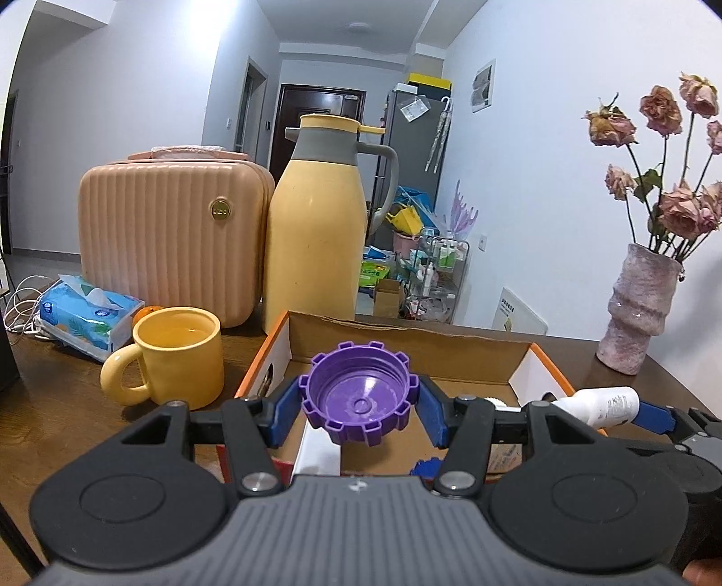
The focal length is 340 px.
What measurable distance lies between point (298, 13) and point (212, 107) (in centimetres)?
162.7

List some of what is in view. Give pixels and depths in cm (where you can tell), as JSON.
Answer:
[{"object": "open cardboard box", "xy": [406, 345]}, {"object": "purple ridged cap", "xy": [359, 395], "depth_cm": 15.2}, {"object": "peach case", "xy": [172, 244], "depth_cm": 39.7}, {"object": "tissue pack", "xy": [86, 316], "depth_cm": 30.9}, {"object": "yellow jug", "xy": [316, 226], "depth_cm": 40.9}, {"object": "yellow mug", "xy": [174, 356], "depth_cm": 27.4}]

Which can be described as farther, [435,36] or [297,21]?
[297,21]

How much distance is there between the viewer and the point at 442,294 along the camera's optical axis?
7.001 feet

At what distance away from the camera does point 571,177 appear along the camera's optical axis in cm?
101.3

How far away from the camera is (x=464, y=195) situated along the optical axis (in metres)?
2.169

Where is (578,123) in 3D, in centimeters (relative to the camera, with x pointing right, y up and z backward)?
(81.6, 66.3, -93.3)

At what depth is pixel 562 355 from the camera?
543 mm

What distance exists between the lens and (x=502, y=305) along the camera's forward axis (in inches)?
58.26

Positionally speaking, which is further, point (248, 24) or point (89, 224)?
point (248, 24)

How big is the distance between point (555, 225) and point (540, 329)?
40.6cm

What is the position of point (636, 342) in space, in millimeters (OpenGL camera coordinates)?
(517, -78, -471)

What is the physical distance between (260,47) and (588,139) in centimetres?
350.1

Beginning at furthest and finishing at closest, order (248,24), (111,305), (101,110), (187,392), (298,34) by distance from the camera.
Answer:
(298,34), (248,24), (101,110), (111,305), (187,392)

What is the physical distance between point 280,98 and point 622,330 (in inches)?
187.67

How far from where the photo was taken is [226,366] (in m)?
0.388

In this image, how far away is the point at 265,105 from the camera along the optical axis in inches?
139.65

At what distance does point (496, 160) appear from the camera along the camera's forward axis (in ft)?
5.505
